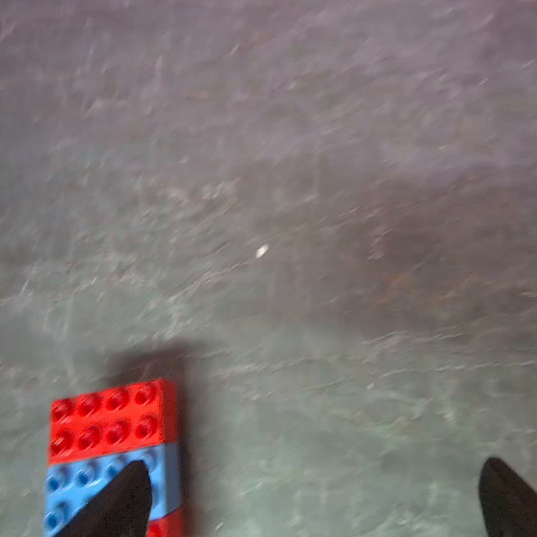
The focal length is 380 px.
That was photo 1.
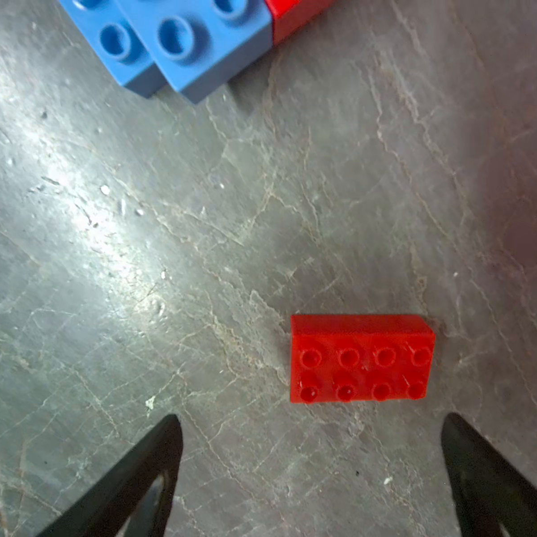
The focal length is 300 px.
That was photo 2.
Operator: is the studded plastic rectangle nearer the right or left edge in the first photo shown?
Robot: left
